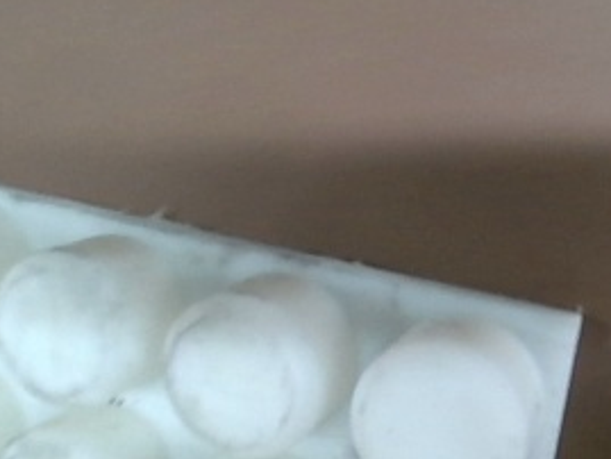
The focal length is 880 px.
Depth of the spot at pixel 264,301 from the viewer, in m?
about 0.145 m

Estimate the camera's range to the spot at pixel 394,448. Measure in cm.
about 13.4 cm

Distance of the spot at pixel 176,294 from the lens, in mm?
about 157 mm

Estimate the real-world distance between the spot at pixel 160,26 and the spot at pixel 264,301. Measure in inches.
about 2.1 in

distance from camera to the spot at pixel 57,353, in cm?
about 15.1 cm

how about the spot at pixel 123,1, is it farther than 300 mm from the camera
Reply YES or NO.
NO

